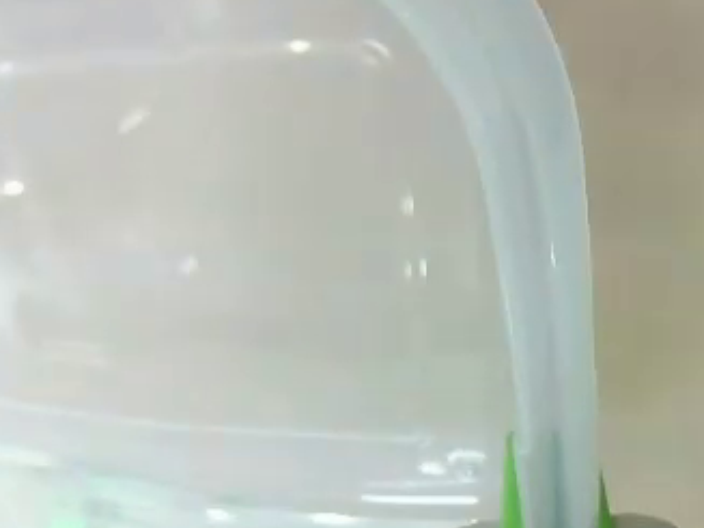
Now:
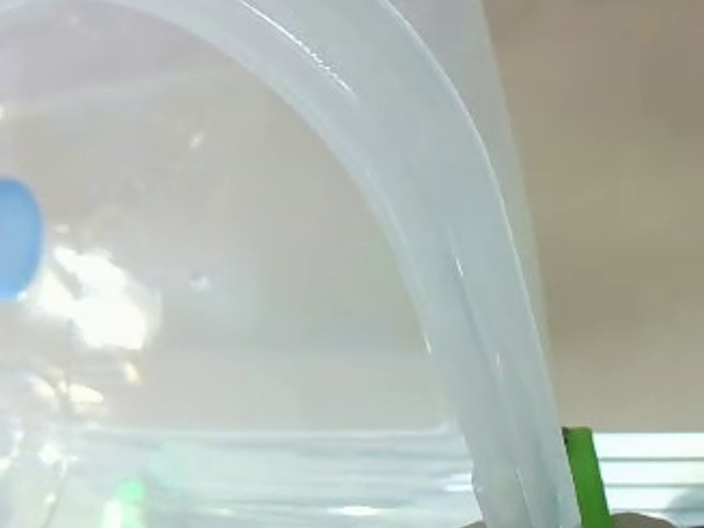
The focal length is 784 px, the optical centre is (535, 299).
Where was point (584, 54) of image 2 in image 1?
[644, 224]
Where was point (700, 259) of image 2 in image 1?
[699, 409]
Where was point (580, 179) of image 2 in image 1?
[616, 326]
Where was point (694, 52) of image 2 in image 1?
out of view
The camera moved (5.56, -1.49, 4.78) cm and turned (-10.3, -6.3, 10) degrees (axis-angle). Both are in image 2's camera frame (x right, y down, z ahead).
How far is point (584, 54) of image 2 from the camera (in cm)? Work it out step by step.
Match in image 1: (644, 224)
Lens distortion: too large to triangulate
Depth ≈ 27.9 cm
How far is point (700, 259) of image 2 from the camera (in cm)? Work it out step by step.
Match in image 1: (699, 409)
Lens distortion: small
With the camera's turn undone = (699, 409) rotated by (10.3, 6.3, -10) degrees = (795, 231)
Shift in x = 795 − 700 = 95 px
Pixels from centre = 795 − 535 = 260 px
Depth = (focal length × move right − pixels from centre × move ahead) / shift = (784 × 5.56 − 260 × 4.78) / 95 = (4359.04 − 1242.8) / 95 = 3116.24 / 95 = 32.8 cm
